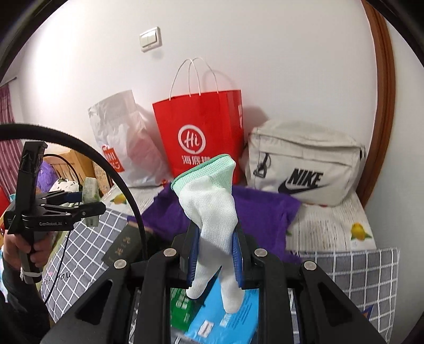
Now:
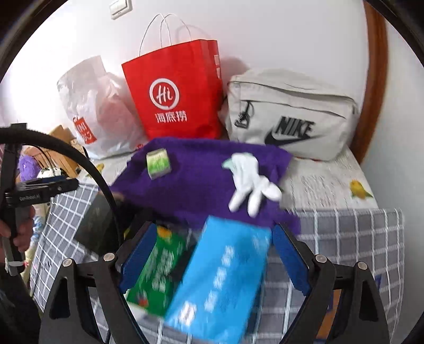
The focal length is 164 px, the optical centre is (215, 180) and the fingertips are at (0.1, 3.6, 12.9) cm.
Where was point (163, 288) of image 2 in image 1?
[185, 306]
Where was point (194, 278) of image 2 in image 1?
[213, 303]
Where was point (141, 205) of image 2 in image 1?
[169, 240]
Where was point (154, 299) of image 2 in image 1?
[177, 314]
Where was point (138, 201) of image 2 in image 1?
[164, 235]
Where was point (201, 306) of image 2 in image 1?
[217, 324]
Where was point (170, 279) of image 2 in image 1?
[193, 301]
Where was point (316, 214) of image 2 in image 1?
[316, 256]
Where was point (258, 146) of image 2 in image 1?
[272, 194]
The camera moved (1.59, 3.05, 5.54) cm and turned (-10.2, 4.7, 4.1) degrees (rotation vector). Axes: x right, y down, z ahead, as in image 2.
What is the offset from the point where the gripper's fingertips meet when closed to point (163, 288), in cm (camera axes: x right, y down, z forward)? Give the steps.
In image 1: (185, 306)
Lens distortion: too large to triangulate
Depth ≈ 16.3 cm
Right of the camera ≈ -6.4 cm
Down from the camera ≈ 13.5 cm
Offset = (right, down, depth) − fingertips = (-6.4, 13.5, 16.3) − (0.1, 3.6, 12.9) = (-6.5, 9.9, 3.4) cm
If I closed now, would that point be between the fingertips? no
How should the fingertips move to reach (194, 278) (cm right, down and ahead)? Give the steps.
In image 1: (213, 303)
Lens distortion: too large to triangulate
Depth ≈ 16.0 cm
Right of the camera ≈ -2.4 cm
Down from the camera ≈ 11.2 cm
Offset = (right, down, depth) − fingertips = (-2.4, 11.2, 16.0) − (0.1, 3.6, 12.9) = (-2.5, 7.6, 3.1) cm
If I closed now, would that point be between the fingertips? no
